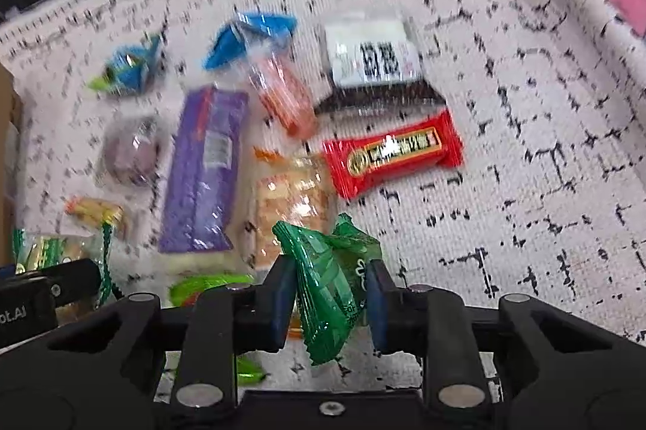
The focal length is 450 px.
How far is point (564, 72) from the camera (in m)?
0.246
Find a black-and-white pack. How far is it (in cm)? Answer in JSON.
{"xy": [373, 62], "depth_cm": 23.9}
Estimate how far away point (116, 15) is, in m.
0.357
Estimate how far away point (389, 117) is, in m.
0.258
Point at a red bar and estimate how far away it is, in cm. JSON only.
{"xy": [391, 152], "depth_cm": 22.8}
